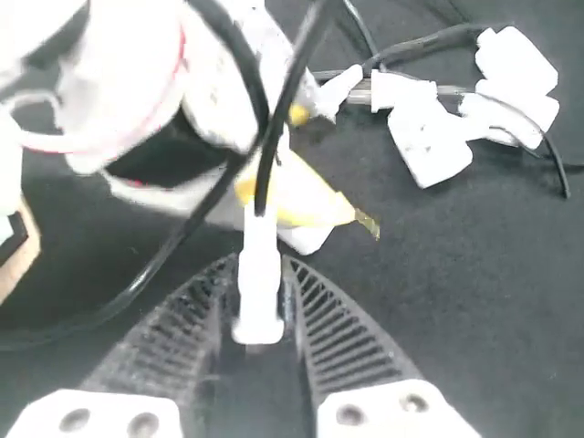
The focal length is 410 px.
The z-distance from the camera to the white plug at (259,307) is 11.7 centimetres.
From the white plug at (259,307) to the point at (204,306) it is 1.9 centimetres.
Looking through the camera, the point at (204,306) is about 10.4 centimetres away.
